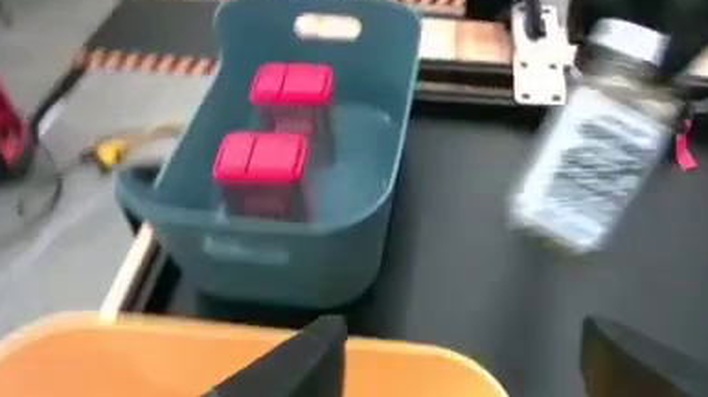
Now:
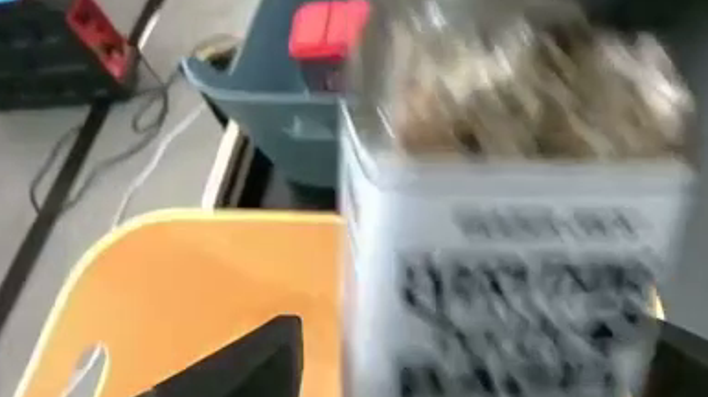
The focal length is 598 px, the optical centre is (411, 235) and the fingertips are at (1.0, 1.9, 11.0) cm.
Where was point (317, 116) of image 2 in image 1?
[235, 237]
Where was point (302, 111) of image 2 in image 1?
[217, 230]
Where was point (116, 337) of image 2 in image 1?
out of view
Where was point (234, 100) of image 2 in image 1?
[157, 213]
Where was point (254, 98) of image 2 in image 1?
[175, 213]
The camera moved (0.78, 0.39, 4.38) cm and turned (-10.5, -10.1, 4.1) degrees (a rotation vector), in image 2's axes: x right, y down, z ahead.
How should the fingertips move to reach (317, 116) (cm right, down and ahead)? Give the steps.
In image 1: (235, 237)
Lens distortion: small
With the camera's turn undone = (235, 237) rotated by (10.5, 10.1, -4.1) degrees = (340, 137)
Disparity in x = 340 - 317 = 23 px
Pixels from centre = 340 - 411 = -71 px
Depth = (focal length · move right - pixels from centre · move ahead) / disparity = (598 · 0.78 - (-71) · 4.38) / 23 = (466.44 - (-310.98)) / 23 = 777.42 / 23 = 33.8 cm
Right of the camera = (x - centre x) · depth / focal length = (317 - 411) · 33.8 / 598 = -5.3 cm
Down from the camera = (y - centre y) · depth / focal length = (116 - 235) · 33.8 / 598 = -6.7 cm
From the fingertips = (right, down, depth) - fingertips = (-5.3, -6.7, 33.8) - (1.0, 1.9, 11.0) = (-6.3, -8.6, 22.8) cm
Would the fingertips close on that exact spot? no
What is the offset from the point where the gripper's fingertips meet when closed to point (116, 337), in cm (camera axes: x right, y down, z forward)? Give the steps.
In image 1: out of view, so can't triangulate
Estimated depth ≈ 31.1 cm
Right of the camera ≈ -15.5 cm
Down from the camera ≈ 5.3 cm
From the fingertips = (right, down, depth) - fingertips = (-15.5, 5.3, 31.1) - (1.0, 1.9, 11.0) = (-16.5, 3.4, 20.1) cm
Would the fingertips close on that exact spot? no
